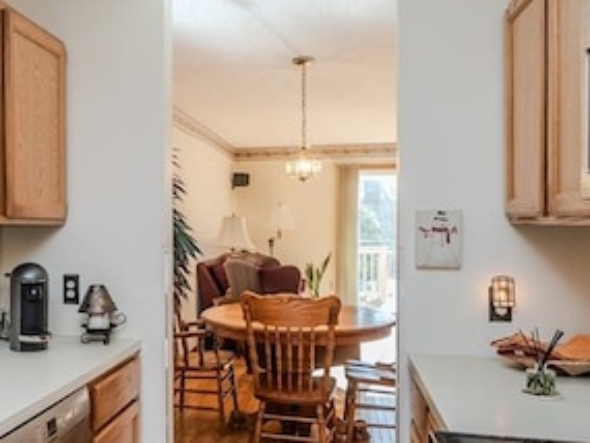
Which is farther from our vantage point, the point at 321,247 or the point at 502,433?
the point at 321,247

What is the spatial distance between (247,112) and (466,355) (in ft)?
12.6

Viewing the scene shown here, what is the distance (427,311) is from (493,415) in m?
0.69

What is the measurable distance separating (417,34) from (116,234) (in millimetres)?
1315

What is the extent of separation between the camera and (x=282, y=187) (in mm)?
8228

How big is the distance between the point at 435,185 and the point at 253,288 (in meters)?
4.11

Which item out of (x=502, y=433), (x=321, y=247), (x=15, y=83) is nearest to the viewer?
(x=502, y=433)

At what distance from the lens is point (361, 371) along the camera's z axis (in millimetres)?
3688

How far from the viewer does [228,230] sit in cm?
656

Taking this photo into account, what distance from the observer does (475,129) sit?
7.90ft

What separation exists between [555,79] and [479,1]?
0.64 meters

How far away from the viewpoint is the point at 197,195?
6514 millimetres

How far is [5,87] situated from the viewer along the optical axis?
2.04m

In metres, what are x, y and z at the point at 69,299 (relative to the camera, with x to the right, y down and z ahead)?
(-0.90, 0.31, 2.44)

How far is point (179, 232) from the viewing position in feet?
14.3

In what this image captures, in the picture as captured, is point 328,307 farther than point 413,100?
Yes

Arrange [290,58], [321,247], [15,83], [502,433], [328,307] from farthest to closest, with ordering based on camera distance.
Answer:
[321,247] > [290,58] > [328,307] > [15,83] > [502,433]

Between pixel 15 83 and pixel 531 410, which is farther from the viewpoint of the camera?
pixel 15 83

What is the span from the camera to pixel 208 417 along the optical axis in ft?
14.3

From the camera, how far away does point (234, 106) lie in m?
5.49

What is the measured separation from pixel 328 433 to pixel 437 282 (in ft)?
5.21

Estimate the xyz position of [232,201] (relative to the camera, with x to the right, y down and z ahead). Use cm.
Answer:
(-82, -25, 819)

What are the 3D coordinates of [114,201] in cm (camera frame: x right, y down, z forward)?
(-72, -8, 246)
